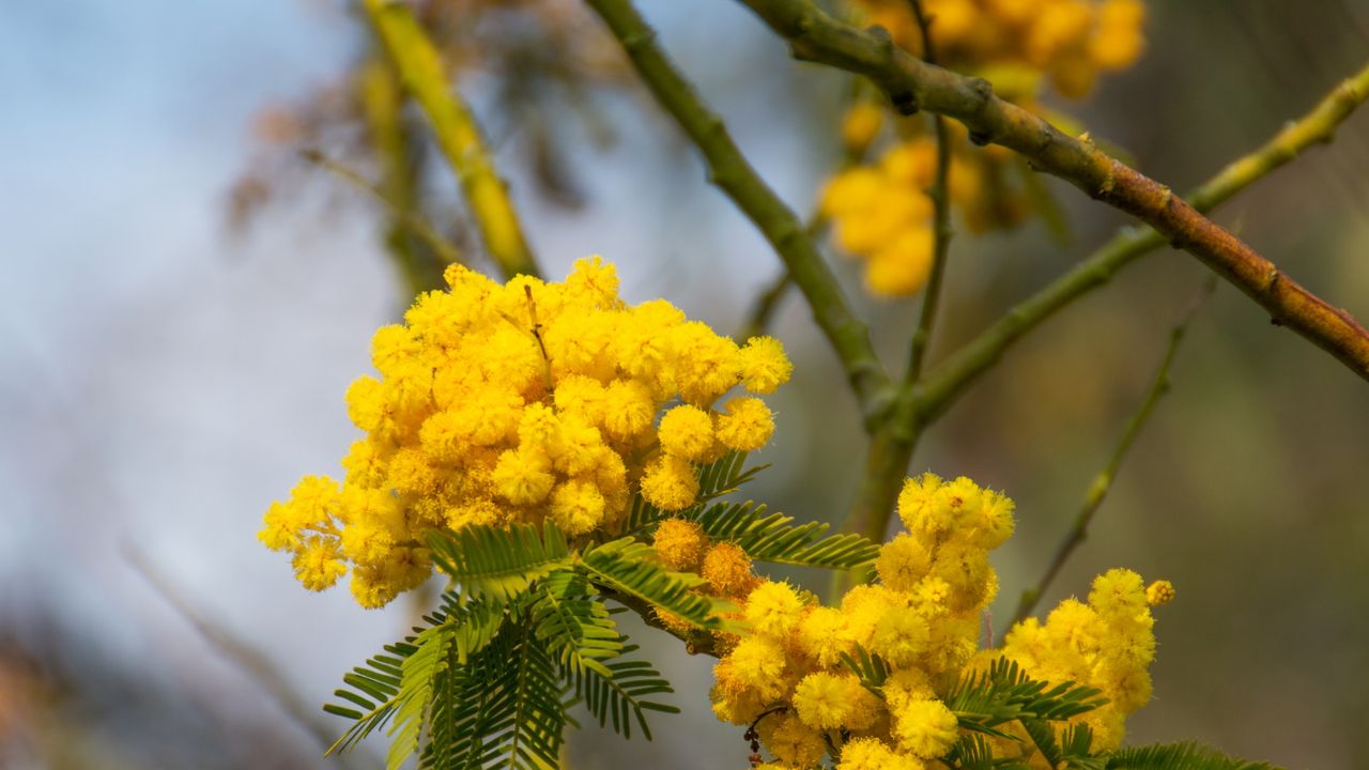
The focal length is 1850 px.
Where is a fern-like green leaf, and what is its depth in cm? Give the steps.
Pixel: (782, 537)
Edges: (686, 514), (874, 559)
Span in pixels = √((874 - 686)² + (559 - 514)²) = 193 px
Real span ≈ 2.8 cm
Distance = focal length · real span / span in pixels = 1850 · 2.8 / 193 = 26.8 cm
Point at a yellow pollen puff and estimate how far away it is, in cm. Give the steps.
Pixel: (834, 702)
Edges: (795, 693), (878, 711)
Span in pixels = √((878 - 795)² + (711 - 693)²) = 85 px
Real span ≈ 1.2 cm
Distance = focal length · real span / span in pixels = 1850 · 1.2 / 85 = 26.1 cm
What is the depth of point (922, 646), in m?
0.252
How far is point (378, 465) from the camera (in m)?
0.267
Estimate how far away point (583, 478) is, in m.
0.261
